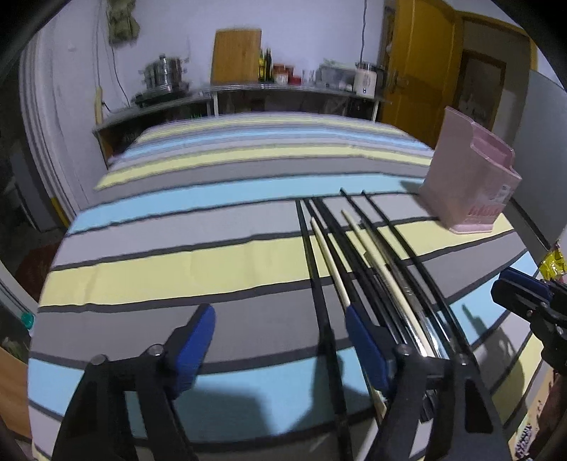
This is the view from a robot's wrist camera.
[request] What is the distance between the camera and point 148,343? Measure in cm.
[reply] approx. 12.0 cm
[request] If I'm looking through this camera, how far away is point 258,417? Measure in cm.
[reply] approx. 9.7 cm
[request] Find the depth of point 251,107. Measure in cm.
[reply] approx. 127.9 cm
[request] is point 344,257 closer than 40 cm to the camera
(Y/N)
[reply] Y
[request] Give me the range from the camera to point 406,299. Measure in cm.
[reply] approx. 15.4 cm
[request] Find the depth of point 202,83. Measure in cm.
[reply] approx. 114.6 cm
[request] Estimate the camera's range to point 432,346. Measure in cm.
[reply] approx. 12.4 cm
